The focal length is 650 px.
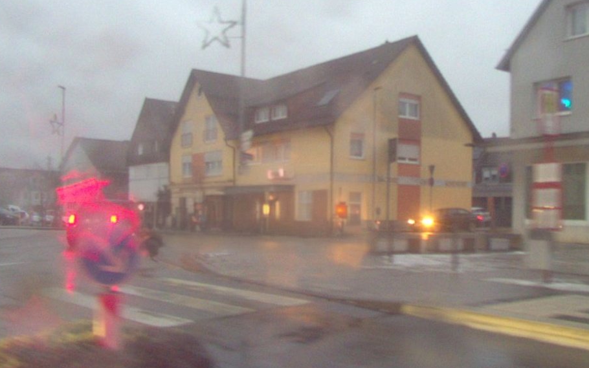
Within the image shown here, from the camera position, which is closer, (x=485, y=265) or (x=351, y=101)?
(x=485, y=265)

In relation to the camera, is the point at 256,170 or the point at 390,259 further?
the point at 256,170

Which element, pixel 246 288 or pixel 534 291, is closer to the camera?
pixel 534 291

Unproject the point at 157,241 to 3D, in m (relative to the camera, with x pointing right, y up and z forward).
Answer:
(-0.94, -0.39, 4.52)

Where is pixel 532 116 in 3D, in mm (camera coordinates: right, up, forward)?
(9506, 2609, 25375)

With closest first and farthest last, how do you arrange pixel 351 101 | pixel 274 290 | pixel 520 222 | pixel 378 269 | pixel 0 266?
pixel 274 290 < pixel 378 269 < pixel 0 266 < pixel 520 222 < pixel 351 101

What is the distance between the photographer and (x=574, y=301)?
25.9 feet

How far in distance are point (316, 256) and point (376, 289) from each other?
16.9 feet

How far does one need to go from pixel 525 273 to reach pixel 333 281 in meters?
3.29

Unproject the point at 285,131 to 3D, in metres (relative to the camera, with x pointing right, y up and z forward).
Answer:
(-0.50, 3.26, 41.69)

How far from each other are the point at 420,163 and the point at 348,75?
7.22 metres

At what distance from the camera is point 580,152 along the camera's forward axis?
23664 mm

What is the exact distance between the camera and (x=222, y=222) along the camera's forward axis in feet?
95.6

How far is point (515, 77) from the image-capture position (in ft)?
85.6

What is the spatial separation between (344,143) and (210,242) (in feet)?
39.9

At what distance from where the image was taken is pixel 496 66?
2852 cm

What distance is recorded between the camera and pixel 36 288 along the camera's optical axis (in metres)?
10.4

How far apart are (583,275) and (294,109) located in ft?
108

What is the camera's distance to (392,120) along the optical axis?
131 feet

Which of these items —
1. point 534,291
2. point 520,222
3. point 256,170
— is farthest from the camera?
point 256,170

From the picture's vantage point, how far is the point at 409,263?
13.1m

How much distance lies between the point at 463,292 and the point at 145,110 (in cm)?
5828

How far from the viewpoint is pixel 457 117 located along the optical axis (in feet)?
143
